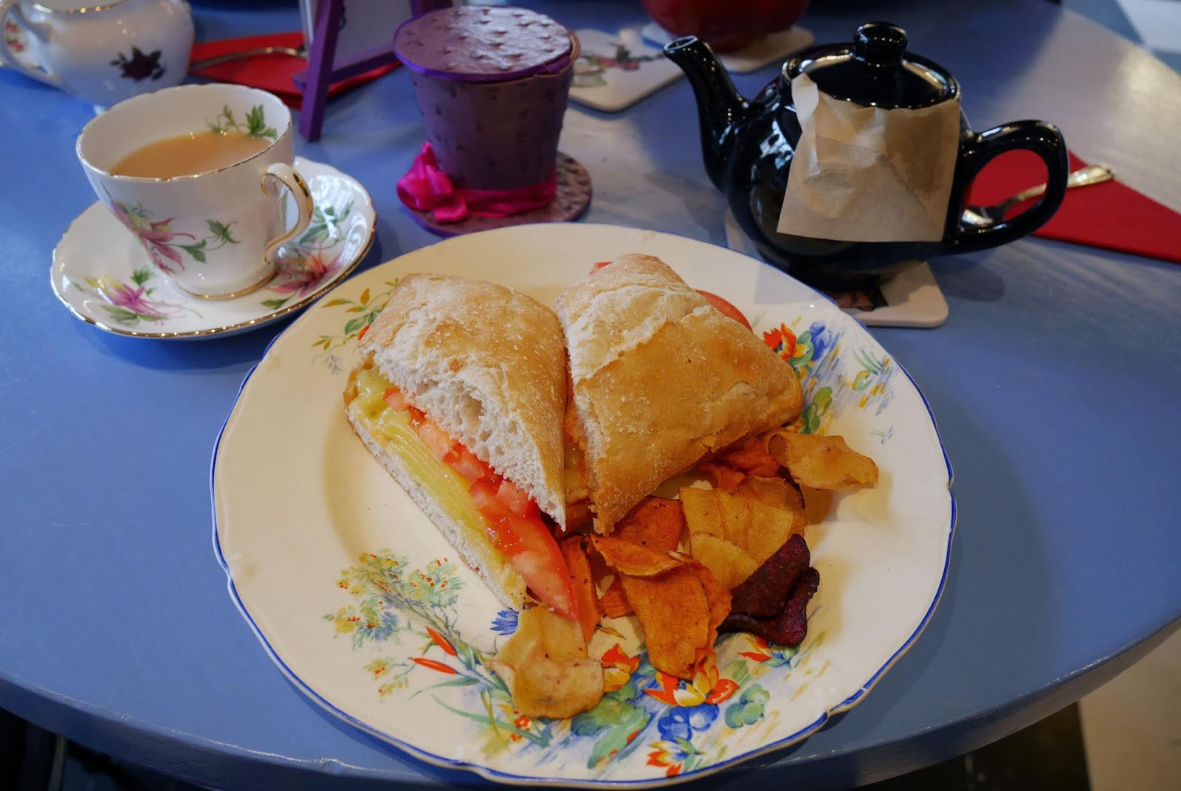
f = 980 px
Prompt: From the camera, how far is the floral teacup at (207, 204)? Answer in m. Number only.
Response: 0.402

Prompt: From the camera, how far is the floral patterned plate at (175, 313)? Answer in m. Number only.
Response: 0.416

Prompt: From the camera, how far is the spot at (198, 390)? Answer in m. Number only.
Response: 0.396

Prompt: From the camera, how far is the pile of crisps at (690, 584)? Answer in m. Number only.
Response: 0.314

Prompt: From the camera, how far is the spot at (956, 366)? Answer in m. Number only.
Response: 0.414

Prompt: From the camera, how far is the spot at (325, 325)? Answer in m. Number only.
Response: 0.398

